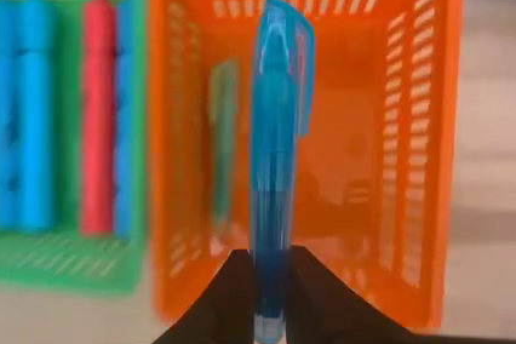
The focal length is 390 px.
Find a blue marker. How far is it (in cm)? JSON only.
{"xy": [277, 148], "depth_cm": 9.3}
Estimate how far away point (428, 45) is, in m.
0.15
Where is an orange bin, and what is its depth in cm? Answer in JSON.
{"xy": [372, 160], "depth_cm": 19.9}
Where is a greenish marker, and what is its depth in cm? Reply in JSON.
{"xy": [222, 136], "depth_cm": 20.6}
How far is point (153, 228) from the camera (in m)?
0.16
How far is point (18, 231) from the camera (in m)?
0.21
